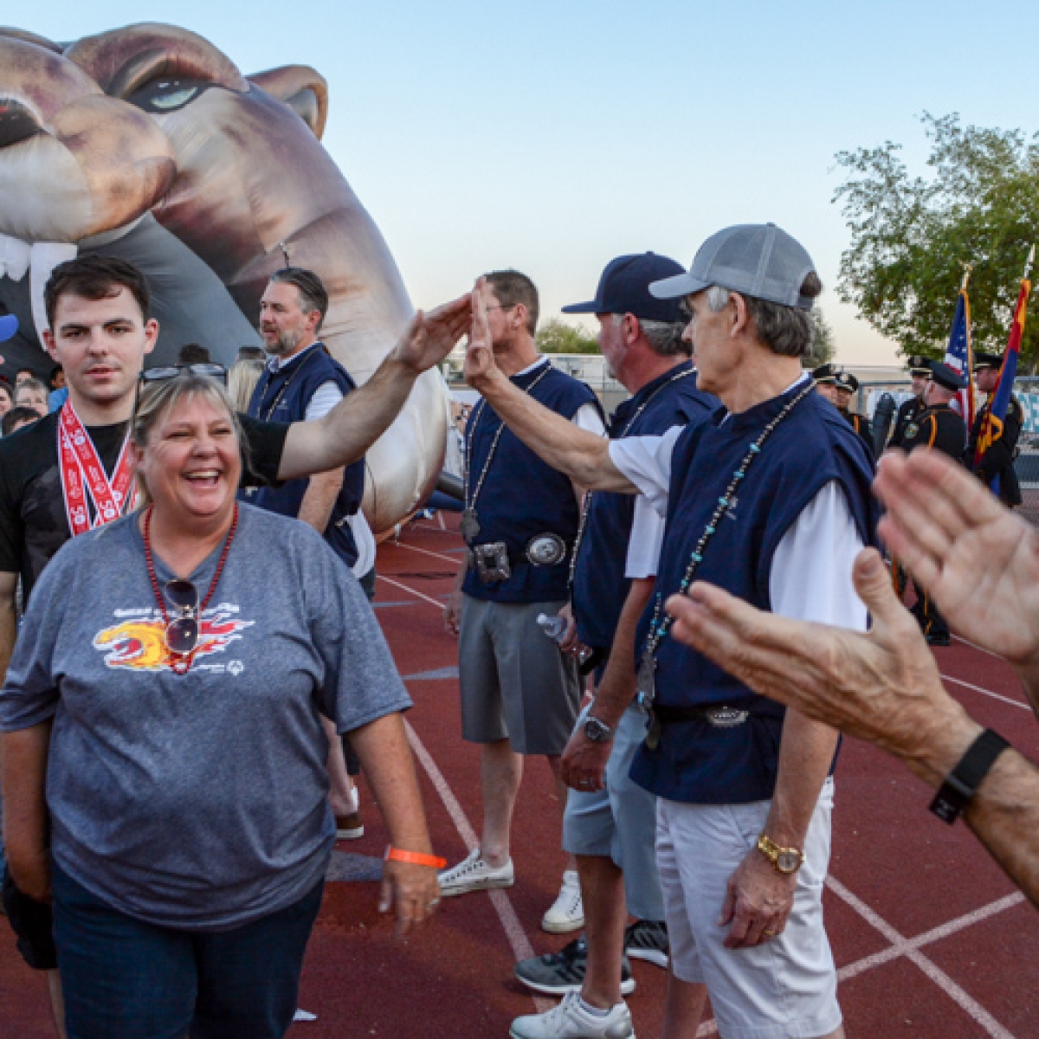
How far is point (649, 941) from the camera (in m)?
3.715
